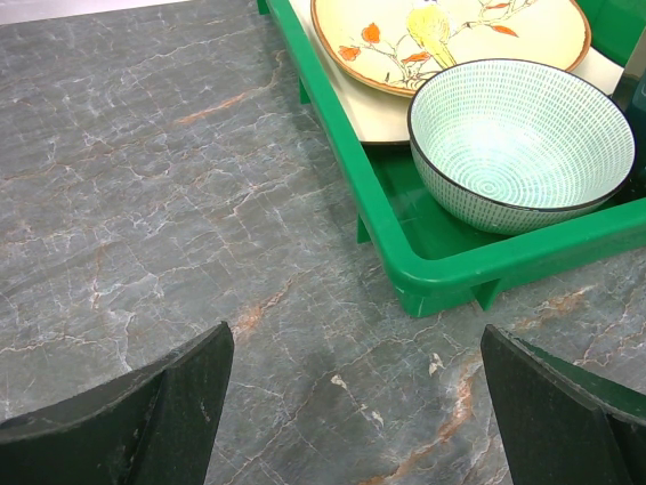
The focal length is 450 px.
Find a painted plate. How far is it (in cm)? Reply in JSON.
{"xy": [392, 45], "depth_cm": 32.2}
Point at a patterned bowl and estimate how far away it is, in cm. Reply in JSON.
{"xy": [521, 147], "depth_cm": 25.9}
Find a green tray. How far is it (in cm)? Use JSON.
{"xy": [442, 265], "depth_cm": 17.5}
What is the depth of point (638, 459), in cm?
6.8
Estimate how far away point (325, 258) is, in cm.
25.1
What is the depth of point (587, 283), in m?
0.24
